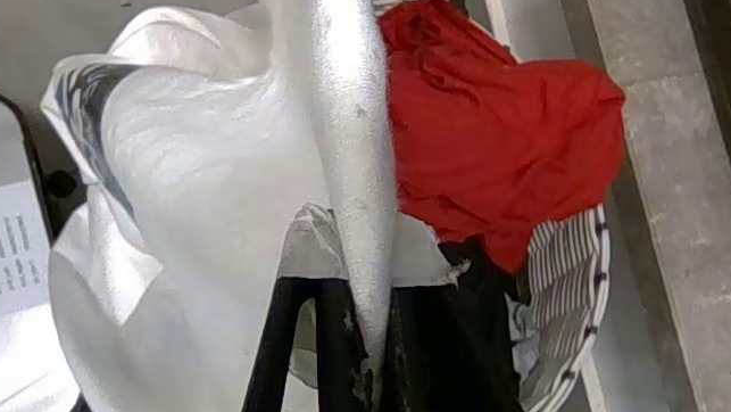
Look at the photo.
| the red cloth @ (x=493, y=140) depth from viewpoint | 0.533 m |
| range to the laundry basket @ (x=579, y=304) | 0.576 m |
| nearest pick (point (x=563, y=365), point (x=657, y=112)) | point (x=563, y=365) |
